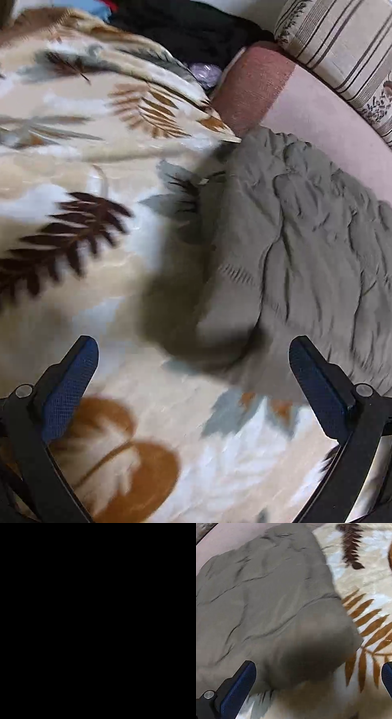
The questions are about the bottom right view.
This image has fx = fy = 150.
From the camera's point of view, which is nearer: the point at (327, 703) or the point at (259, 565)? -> The point at (327, 703)
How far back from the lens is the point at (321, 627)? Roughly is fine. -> About 0.12 meters
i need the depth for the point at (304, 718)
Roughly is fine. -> About 0.17 meters
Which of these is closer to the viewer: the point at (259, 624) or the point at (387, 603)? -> The point at (259, 624)
